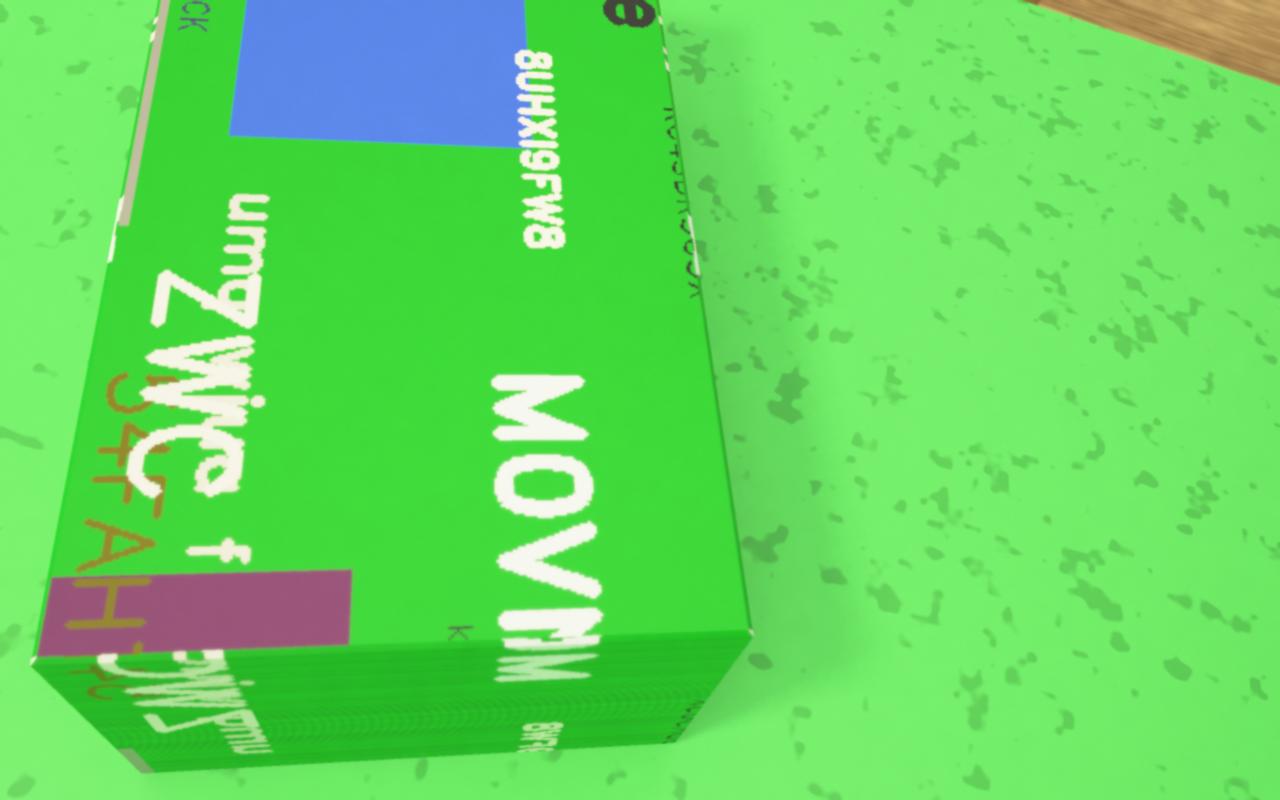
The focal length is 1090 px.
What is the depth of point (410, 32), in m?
0.20
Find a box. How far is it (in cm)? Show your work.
Pixel: (397, 397)
Endpoints: (83, 390), (711, 354)
Span in pixels = √((711 - 83)² + (390 - 354)²) = 629 px
Actual span ≈ 9.1 cm
Distance from the camera = focal length × actual span / span in pixels = 1090 × 9.1 / 629 = 15.8 cm
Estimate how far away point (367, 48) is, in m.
0.20
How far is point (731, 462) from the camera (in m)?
0.23
